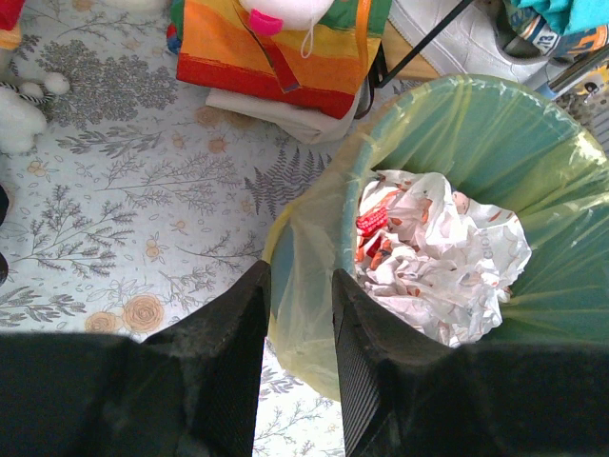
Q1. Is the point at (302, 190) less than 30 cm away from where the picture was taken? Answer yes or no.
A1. no

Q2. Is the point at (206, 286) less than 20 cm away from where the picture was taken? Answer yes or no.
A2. no

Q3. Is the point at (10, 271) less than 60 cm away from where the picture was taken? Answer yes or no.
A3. yes

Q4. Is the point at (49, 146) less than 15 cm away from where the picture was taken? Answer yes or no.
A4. no

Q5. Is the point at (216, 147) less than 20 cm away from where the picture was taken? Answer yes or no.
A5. no

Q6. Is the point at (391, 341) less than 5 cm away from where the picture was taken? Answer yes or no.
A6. no

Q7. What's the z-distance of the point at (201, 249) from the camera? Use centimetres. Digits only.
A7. 41.9

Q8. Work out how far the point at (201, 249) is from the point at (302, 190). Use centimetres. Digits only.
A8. 14.8

